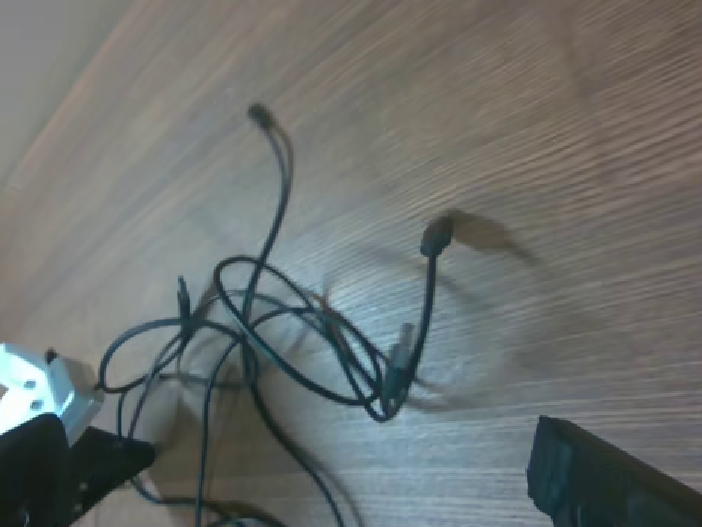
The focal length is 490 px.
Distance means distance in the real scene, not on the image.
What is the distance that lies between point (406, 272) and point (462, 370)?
5.4 centimetres

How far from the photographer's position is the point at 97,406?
0.288 meters

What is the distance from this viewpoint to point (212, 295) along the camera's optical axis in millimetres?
344

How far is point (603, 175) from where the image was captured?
0.198 m

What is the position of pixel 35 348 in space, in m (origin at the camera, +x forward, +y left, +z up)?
(0.554, 0.379, -0.102)

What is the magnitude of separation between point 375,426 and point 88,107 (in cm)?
48.7

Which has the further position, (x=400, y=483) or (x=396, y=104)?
(x=396, y=104)

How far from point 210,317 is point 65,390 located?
0.104 metres

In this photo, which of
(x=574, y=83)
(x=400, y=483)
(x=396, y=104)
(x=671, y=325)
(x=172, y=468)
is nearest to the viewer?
(x=671, y=325)

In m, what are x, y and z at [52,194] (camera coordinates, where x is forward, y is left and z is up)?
(0.568, 0.367, 0.085)

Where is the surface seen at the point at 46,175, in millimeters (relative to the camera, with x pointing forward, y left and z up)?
(590, 390, 112)

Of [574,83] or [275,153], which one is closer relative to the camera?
[574,83]

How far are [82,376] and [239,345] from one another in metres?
0.098

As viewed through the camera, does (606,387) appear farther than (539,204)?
No

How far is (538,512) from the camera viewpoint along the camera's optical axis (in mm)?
199

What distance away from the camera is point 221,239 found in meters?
0.344

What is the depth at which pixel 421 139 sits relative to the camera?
0.249m

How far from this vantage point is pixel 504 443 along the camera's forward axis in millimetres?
209

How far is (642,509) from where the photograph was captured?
2.78 inches

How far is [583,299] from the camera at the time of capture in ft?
0.647

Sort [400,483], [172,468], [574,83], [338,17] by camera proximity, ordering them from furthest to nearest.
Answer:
[172,468] → [338,17] → [400,483] → [574,83]

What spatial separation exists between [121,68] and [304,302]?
35.7 cm

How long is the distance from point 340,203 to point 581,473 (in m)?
0.211
